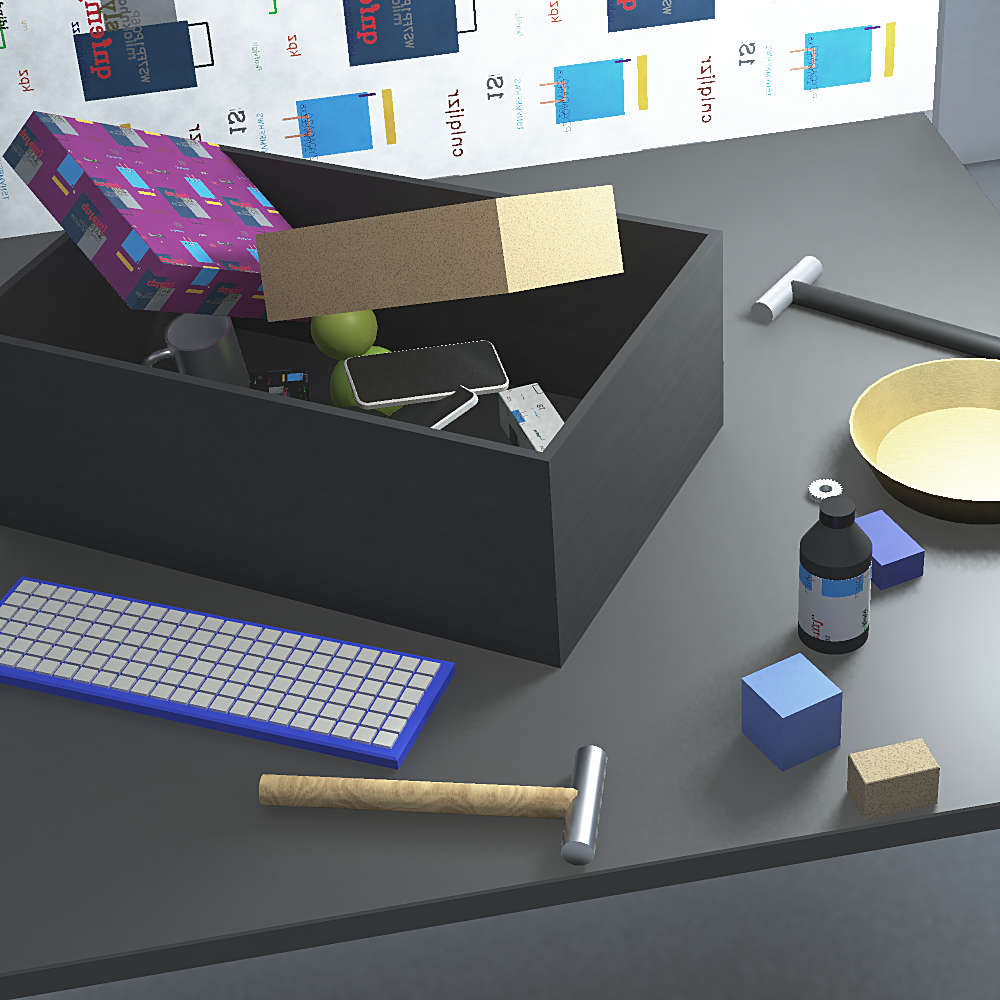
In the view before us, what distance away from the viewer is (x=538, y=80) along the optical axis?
267.2cm

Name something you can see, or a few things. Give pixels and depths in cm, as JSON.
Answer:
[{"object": "hammer", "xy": [867, 312], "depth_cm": 238.3}, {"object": "block", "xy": [891, 551], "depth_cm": 204.0}]

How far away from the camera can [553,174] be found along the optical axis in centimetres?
271.4

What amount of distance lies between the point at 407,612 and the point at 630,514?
22.2 cm

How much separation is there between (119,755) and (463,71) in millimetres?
1054

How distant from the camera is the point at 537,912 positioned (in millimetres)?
2603

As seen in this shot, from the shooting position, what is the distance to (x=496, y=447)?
1872mm

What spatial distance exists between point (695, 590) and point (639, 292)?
12.71 inches

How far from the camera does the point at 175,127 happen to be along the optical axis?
2625 millimetres

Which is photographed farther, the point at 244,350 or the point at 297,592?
the point at 244,350

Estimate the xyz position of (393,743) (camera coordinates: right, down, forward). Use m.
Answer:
(-0.088, 0.202, 1.892)

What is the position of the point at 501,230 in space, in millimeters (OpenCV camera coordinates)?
(1, -230, 1946)

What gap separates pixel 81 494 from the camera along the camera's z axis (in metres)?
2.12

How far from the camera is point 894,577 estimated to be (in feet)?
6.69

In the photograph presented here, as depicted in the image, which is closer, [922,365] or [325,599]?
[325,599]

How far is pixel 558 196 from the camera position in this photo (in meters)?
2.02

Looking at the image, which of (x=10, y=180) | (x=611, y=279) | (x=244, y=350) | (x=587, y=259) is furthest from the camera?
(x=10, y=180)

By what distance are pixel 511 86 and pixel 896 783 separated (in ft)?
3.83
